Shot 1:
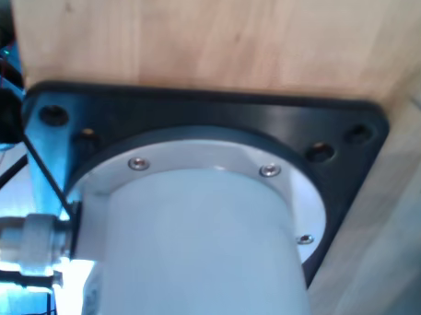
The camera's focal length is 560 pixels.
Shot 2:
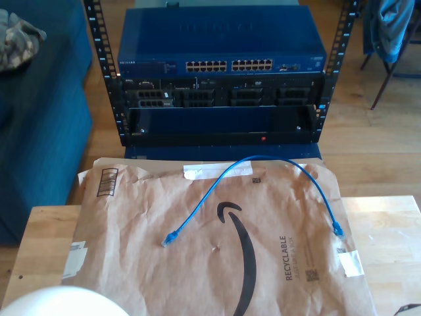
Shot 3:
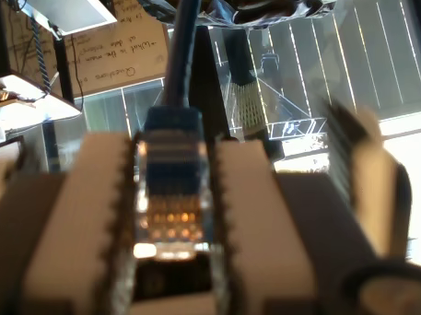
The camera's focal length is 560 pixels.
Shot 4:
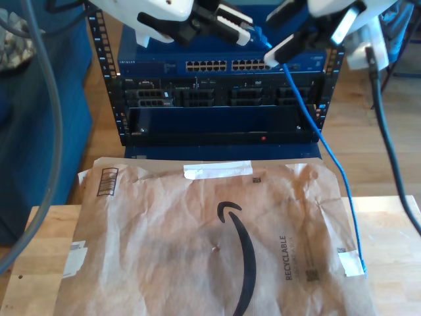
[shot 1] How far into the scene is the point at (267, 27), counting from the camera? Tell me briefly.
Depth: 20 cm.
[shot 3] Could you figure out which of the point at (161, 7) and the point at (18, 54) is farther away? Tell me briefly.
Probably the point at (18, 54).
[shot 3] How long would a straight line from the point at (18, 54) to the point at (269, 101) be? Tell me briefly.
About 128 cm apart.
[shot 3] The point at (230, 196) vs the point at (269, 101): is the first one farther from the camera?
nope
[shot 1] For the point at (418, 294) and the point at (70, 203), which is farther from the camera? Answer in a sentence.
I'd go with the point at (418, 294).
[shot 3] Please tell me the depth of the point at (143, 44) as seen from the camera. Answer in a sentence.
The point at (143, 44) sits about 245 cm away.
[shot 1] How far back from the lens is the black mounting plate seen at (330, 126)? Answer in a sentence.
I'd say 23 cm.
